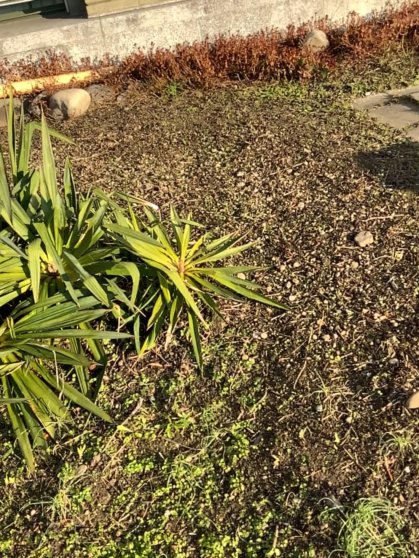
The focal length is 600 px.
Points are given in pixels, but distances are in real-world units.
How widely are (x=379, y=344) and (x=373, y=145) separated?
1.82 meters

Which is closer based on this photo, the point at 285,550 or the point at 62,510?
the point at 285,550

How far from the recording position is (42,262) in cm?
217

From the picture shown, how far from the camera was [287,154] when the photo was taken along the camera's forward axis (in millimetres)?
3510

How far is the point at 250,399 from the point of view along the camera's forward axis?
1881mm

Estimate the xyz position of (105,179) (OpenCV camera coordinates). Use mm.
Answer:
(-604, -577, 3506)

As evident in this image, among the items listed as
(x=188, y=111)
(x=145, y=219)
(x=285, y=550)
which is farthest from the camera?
(x=188, y=111)

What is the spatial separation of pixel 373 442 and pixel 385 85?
354 cm

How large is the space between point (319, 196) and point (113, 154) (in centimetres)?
150

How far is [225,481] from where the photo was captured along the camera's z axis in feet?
5.39

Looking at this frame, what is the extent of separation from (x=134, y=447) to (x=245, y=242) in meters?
1.18

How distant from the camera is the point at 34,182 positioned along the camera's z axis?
2.29 m

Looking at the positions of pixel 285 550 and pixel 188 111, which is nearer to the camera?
pixel 285 550

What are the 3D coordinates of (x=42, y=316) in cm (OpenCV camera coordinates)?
(-57, 13, 206)

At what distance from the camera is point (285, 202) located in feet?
9.73

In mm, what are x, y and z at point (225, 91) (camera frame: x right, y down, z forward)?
(126, -1494, 4778)

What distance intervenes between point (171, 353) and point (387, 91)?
314 centimetres

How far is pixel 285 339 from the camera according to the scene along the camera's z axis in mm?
2070

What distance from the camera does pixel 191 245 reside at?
2367mm

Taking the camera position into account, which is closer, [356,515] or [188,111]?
[356,515]

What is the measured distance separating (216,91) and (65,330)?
3224mm

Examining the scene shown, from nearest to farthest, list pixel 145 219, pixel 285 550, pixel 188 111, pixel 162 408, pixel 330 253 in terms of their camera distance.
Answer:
pixel 285 550 → pixel 162 408 → pixel 330 253 → pixel 145 219 → pixel 188 111

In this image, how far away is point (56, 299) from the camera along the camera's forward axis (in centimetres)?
215
